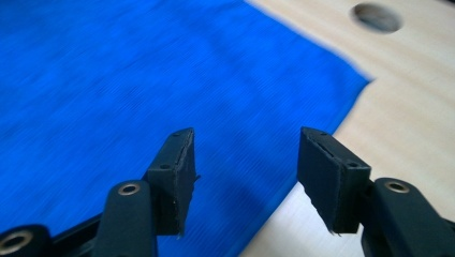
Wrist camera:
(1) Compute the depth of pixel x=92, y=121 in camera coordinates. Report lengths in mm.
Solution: 156 millimeters.
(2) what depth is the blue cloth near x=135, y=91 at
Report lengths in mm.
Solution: 171 millimeters.
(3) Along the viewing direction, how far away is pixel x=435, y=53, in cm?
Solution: 21 centimeters.
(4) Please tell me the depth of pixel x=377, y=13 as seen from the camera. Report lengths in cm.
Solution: 25 centimeters.
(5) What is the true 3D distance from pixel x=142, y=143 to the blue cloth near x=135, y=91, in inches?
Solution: 2 inches.
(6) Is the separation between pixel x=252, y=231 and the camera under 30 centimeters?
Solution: Yes.
